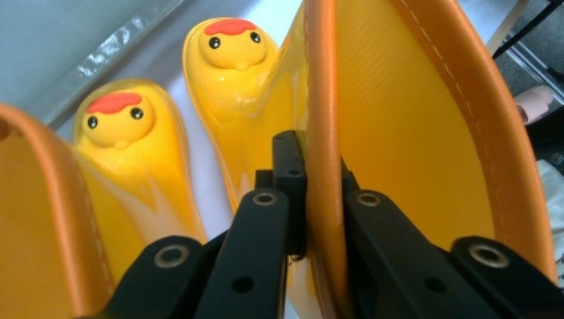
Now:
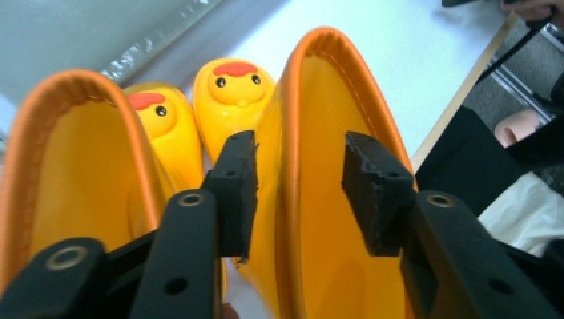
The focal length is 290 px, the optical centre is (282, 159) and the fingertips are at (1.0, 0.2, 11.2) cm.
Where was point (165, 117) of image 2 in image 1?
[141, 120]
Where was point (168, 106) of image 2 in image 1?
[145, 108]
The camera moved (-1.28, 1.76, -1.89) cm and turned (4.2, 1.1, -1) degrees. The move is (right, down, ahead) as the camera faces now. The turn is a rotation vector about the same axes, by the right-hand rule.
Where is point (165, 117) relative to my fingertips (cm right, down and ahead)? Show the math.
In image 1: (141, 120)
Lens distortion: small
Corrected for the turn = (141, 120) rotated by (-4.2, -1.1, 1) degrees = (136, 139)
Parallax in x = 136 - 165 = -29 px
Pixels from centre = 136 - 282 = -146 px
Depth = (focal length · move right - pixels from centre · move ahead) / parallax = (290 · (-1.28) - (-146) · (-1.89)) / (-29) = (-371.2 - 275.94) / (-29) = -647.14 / (-29) = 22.3 cm
Right of the camera = (x - centre x) · depth / focal length = (165 - 282) · 22.3 / 290 = -9.0 cm
Down from the camera = (y - centre y) · depth / focal length = (117 - 159) · 22.3 / 290 = -3.2 cm
From the fingertips = (right, down, depth) - fingertips = (-9.0, -3.2, 22.3) - (1.0, 0.2, 11.2) = (-10.0, -3.4, 11.1) cm
Is that point where the fingertips would close? no
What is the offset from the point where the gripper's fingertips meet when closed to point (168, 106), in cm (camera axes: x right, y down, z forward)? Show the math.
In image 1: (145, 108)
Lens distortion: small
Corrected for the turn = (145, 108) rotated by (-4.2, -1.1, 1) degrees = (140, 127)
Parallax in x = 140 - 168 = -28 px
Pixels from centre = 140 - 282 = -142 px
Depth = (focal length · move right - pixels from centre · move ahead) / parallax = (290 · (-1.28) - (-142) · (-1.89)) / (-28) = (-371.2 - 268.38) / (-28) = -639.58 / (-28) = 22.8 cm
Right of the camera = (x - centre x) · depth / focal length = (168 - 282) · 22.8 / 290 = -9.0 cm
Down from the camera = (y - centre y) · depth / focal length = (106 - 159) · 22.8 / 290 = -4.2 cm
From the fingertips = (right, down, depth) - fingertips = (-9.0, -4.2, 22.8) - (1.0, 0.2, 11.2) = (-10.0, -4.4, 11.6) cm
Is that point where the fingertips would close? no
